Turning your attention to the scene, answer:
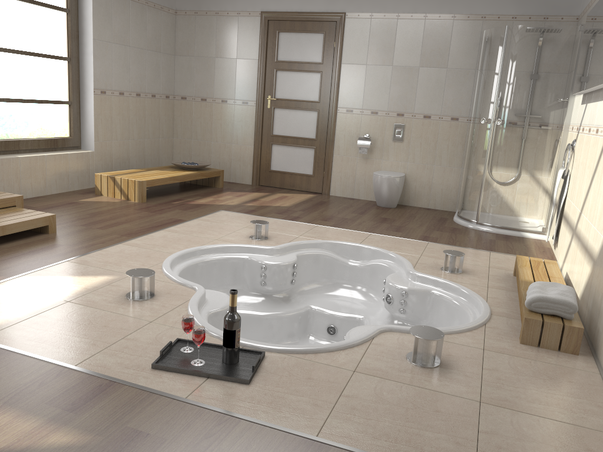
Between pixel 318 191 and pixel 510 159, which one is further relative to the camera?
pixel 318 191

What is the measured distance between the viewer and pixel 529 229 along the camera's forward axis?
16.2ft

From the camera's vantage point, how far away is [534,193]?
486 cm

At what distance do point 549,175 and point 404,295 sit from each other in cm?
231

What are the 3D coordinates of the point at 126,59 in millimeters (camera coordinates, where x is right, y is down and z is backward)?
(-2015, -1913, -6005)

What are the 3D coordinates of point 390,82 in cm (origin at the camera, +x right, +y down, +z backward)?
(101, -165, -598)

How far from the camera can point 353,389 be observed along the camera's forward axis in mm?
2020

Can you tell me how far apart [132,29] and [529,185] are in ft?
15.2

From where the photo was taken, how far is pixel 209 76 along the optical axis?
6.75 metres

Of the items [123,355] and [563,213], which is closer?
[123,355]

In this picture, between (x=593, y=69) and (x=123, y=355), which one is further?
(x=593, y=69)

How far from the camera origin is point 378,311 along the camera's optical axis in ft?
12.7

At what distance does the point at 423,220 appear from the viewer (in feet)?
17.5

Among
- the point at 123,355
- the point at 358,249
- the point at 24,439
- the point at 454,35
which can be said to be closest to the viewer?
the point at 24,439

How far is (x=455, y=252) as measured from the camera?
12.0 ft

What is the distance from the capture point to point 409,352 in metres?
2.36

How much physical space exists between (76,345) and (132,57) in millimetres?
4729

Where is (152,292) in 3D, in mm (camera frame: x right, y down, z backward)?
(-801, 355, -2802)

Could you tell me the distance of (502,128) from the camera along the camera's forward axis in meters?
4.88

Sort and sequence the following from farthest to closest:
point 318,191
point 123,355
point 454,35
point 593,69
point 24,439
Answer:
point 318,191
point 454,35
point 593,69
point 123,355
point 24,439

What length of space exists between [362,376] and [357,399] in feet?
0.58

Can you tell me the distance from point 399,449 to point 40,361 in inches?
55.5

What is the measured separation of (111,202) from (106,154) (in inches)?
42.9
